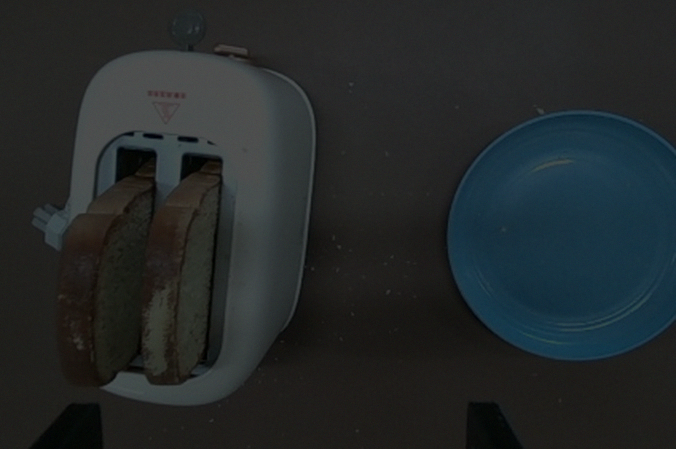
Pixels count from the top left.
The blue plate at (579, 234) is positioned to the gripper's right.
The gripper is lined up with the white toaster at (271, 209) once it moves 23 millimetres to the left and 27 millimetres up.
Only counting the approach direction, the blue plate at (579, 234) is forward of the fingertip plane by 331 millimetres.
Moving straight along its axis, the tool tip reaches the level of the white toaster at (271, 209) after 213 millimetres.
